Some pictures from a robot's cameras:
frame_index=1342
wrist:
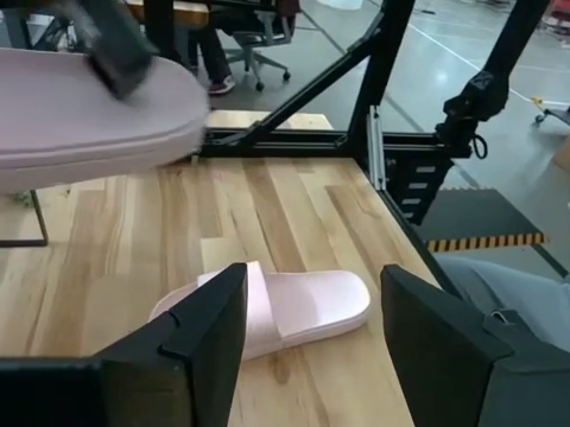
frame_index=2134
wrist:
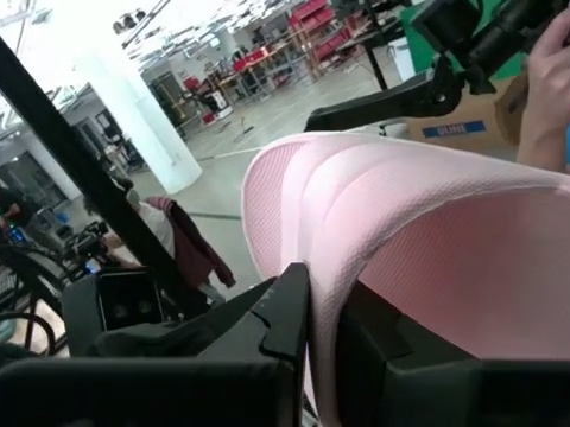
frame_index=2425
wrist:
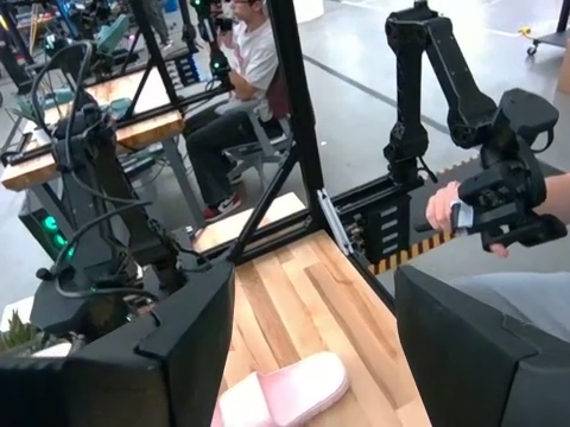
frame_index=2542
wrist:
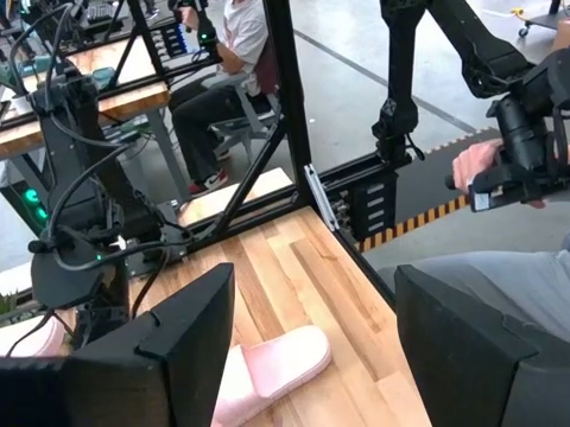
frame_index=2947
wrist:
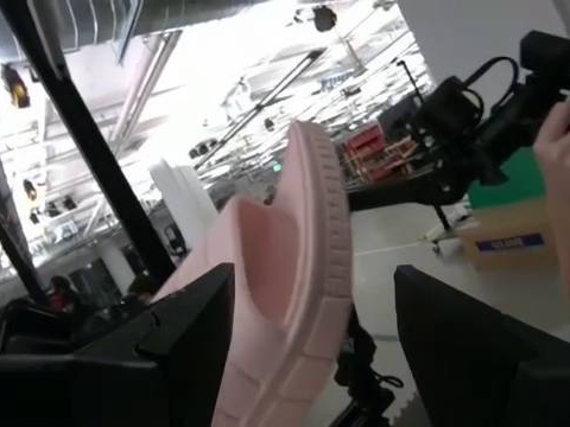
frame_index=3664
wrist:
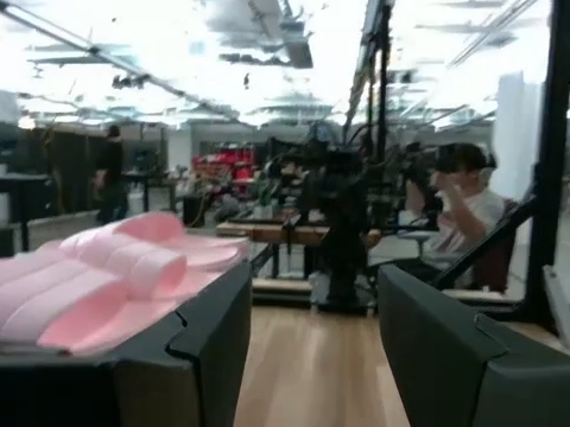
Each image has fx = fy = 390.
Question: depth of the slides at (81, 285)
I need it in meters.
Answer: 0.266m

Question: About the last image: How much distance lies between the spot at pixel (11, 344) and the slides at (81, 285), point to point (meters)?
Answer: 0.057m

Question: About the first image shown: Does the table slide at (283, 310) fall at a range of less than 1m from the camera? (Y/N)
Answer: Y

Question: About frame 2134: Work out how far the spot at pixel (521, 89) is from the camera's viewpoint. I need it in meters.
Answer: 2.704m

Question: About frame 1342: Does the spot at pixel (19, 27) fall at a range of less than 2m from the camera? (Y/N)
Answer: Y

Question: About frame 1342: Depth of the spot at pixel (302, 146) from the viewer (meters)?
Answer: 0.741m

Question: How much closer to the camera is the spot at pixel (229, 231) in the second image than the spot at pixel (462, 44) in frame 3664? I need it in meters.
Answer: 0.774m

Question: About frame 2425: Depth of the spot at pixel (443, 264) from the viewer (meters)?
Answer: 1.952m

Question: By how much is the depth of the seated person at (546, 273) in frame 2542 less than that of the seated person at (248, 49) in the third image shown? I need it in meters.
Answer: 1.181m

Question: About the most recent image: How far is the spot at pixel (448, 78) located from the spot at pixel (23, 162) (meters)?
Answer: 5.056m

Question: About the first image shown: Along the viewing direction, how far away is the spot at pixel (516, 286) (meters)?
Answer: 0.772m

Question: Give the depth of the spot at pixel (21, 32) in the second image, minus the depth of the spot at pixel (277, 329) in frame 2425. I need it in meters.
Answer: 3.930m

